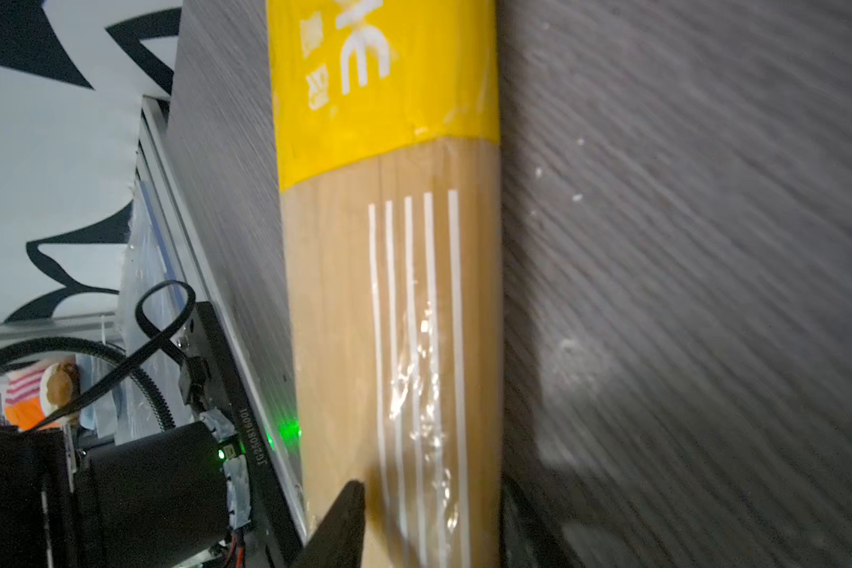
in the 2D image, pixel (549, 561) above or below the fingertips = Below.
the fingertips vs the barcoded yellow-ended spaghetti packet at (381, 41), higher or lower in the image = Lower.
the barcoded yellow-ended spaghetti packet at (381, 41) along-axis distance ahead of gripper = 4 cm.
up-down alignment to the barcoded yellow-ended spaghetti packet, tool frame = Up by 10 cm.
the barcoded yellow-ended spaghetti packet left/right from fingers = Left by 1 cm.
